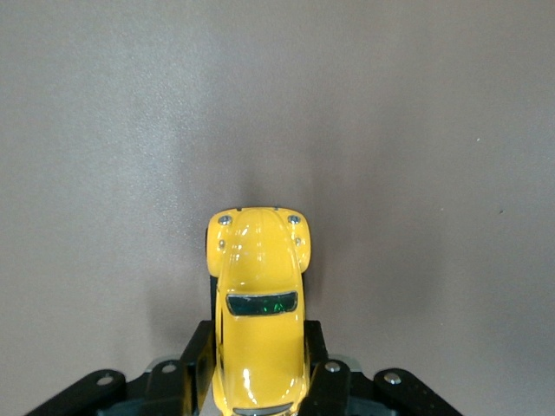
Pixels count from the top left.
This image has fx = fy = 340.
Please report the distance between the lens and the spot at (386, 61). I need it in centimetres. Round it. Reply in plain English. The scene depth at the spot at (386, 61) is 17 centimetres.
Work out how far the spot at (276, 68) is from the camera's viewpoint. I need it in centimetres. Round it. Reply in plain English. The distance between the lens and the spot at (276, 68) is 16 centimetres.
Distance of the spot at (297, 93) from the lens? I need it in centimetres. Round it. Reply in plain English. The distance from the camera to the spot at (297, 93) is 16 centimetres.
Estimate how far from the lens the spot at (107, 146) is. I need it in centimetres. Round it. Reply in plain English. From the lens, the spot at (107, 146) is about 16 centimetres away.
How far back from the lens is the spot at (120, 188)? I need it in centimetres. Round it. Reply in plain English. From where the picture was taken, the spot at (120, 188) is about 16 centimetres away.
